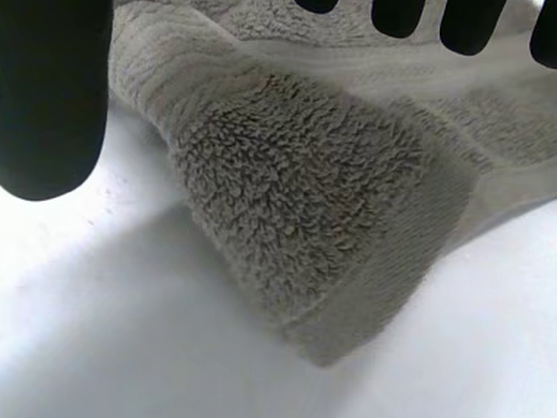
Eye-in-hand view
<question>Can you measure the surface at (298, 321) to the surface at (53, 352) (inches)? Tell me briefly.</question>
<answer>It comes to 2.7 inches.</answer>
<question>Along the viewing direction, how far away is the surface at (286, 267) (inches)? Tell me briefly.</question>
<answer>Roughly 7.1 inches.</answer>
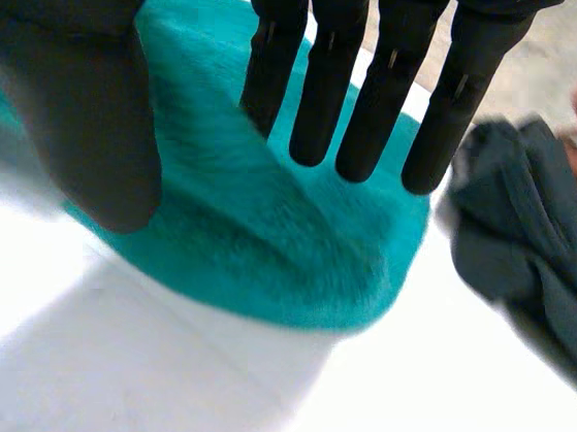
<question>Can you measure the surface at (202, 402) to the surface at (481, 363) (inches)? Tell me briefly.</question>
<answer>It comes to 5.2 inches.</answer>
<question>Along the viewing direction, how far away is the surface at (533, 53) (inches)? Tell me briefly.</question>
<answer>Roughly 20.2 inches.</answer>
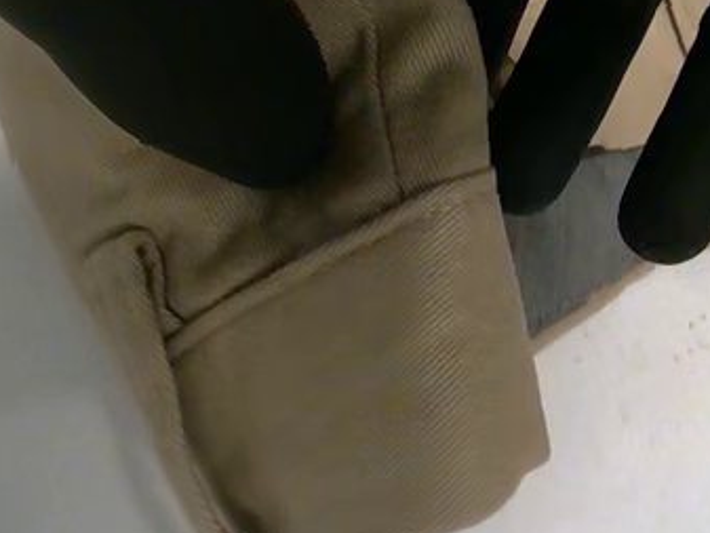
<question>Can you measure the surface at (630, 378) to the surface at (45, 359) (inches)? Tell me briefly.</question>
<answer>It comes to 5.3 inches.</answer>
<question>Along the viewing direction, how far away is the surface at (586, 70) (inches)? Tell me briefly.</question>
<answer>Roughly 5.4 inches.</answer>
